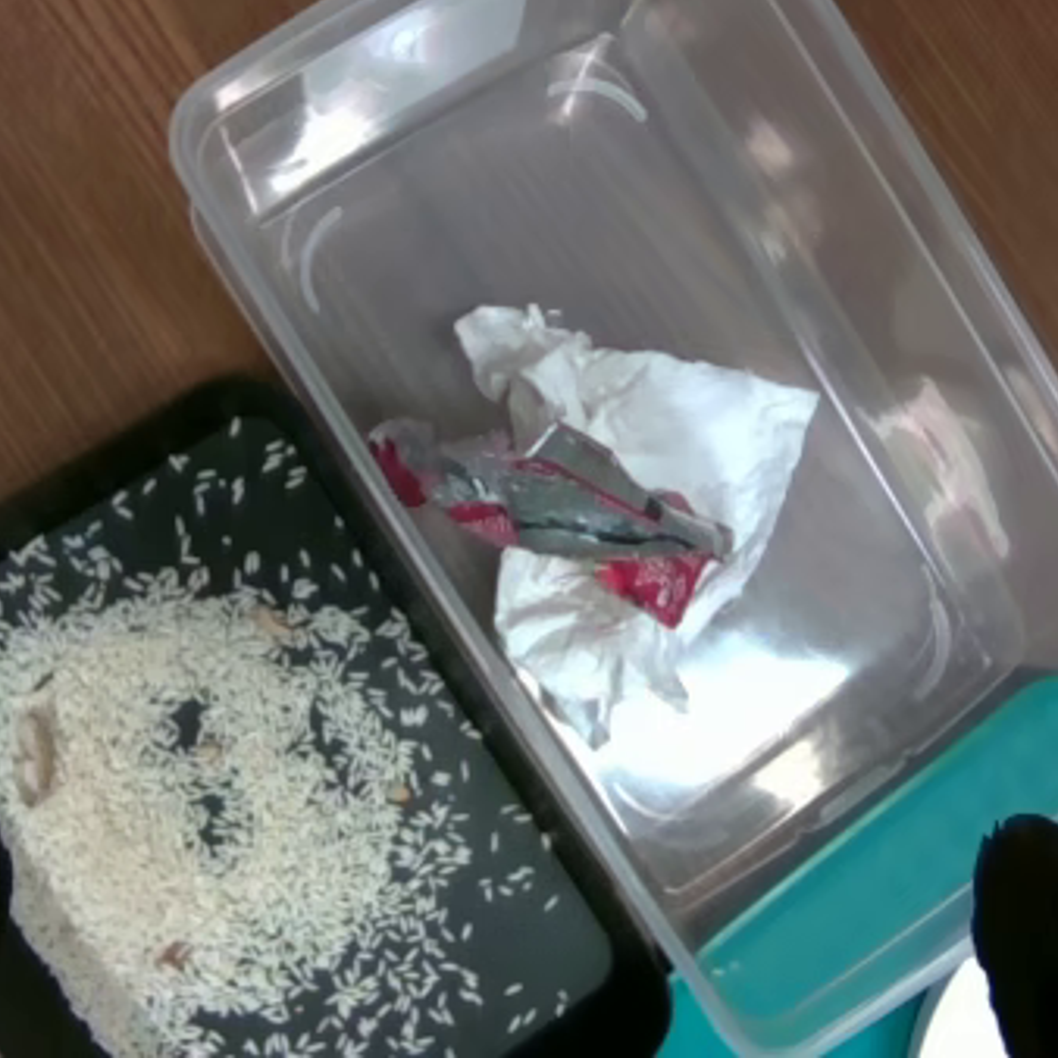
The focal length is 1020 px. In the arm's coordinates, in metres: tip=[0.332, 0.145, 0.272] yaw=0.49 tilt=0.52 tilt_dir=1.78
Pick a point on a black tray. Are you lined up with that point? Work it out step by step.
Black tray: pixel (142, 477)
Going straight down, the gripper lands at: (371, 624)
Offset right in the image ~ -0.081 m
Offset up in the image ~ 0.051 m
Image right, in the arm's axes = (cos(yaw), sin(yaw)) = (cos(0.49), sin(0.49)) = (0.882, 0.471)
Image up, in the arm's axes = (-sin(yaw), cos(yaw)) = (-0.471, 0.882)
Move = offset right * image right + offset up * image up = -0.081 * (0.882, 0.471) + 0.051 * (-0.471, 0.882) = (-0.095, 0.007) m
Target = tip + move = (0.332, 0.145) + (-0.095, 0.007) = (0.237, 0.152) m
Length of the move = sqrt((-0.095)**2 + 0.007**2) = 0.095 m
Lined up (within 0.02 m)? 0.095 >= 0.02, so no
